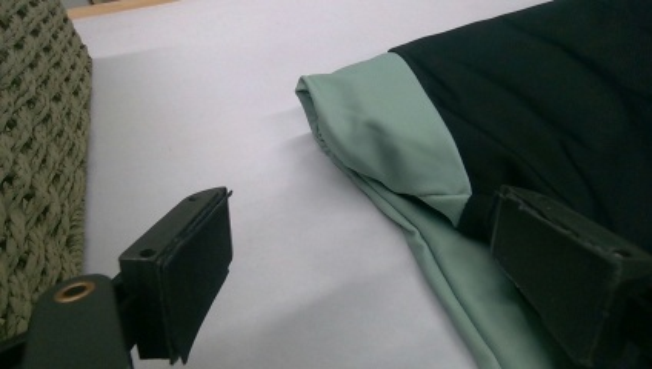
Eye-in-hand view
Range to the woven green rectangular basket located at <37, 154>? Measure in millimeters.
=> 138
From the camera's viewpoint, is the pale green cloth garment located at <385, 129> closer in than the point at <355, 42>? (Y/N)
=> Y
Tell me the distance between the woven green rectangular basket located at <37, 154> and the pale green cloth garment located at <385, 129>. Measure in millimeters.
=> 148
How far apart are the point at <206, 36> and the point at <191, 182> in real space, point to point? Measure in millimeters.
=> 170
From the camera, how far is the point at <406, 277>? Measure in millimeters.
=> 141
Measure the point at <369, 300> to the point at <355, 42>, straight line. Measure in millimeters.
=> 215
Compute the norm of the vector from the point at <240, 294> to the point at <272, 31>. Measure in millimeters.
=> 235
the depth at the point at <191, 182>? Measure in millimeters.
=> 179
